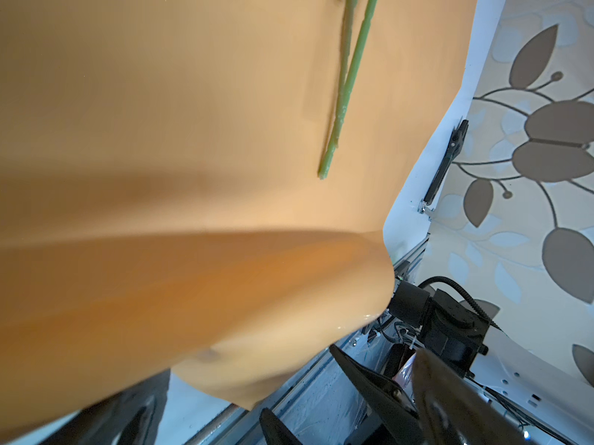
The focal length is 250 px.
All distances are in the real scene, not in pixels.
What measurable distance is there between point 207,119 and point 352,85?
105 millimetres

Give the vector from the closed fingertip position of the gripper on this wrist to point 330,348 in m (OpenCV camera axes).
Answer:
(0.030, 0.044, 0.107)

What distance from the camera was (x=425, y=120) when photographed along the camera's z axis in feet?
1.09

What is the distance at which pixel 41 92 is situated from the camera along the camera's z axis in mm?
63

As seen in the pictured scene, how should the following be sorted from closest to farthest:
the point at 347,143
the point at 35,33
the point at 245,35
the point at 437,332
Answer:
the point at 35,33 → the point at 245,35 → the point at 347,143 → the point at 437,332

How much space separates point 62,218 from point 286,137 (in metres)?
0.10

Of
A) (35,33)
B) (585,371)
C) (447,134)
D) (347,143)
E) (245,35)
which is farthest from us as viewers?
(585,371)

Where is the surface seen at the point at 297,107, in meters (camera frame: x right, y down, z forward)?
(0.000, -0.059, 0.137)

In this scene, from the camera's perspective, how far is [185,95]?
9.0cm

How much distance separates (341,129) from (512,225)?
2.076 feet

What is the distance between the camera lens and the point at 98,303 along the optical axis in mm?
90

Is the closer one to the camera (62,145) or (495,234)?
(62,145)

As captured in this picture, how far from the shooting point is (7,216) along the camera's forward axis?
0.07 m

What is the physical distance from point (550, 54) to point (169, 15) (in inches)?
29.90

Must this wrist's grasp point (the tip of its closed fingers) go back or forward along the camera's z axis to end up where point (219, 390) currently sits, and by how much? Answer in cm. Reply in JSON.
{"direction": "forward", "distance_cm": 6.4}

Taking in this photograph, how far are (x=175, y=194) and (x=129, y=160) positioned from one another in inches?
0.80

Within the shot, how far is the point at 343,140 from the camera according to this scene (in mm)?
186

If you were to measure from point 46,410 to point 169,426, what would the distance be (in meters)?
0.09

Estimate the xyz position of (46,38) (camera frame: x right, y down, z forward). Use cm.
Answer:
(-6.3, -4.3, 6.1)

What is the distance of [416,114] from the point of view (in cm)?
29.5

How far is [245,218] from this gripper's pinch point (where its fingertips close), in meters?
0.07

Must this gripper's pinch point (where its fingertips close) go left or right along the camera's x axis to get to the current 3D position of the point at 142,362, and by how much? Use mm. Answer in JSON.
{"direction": "left", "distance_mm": 49}

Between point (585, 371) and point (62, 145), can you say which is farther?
point (585, 371)

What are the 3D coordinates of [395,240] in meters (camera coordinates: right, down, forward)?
(0.159, 0.027, 0.408)

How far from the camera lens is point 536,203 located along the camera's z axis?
1.853 ft

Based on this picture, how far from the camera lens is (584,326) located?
54.7 centimetres

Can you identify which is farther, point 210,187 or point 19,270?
point 210,187
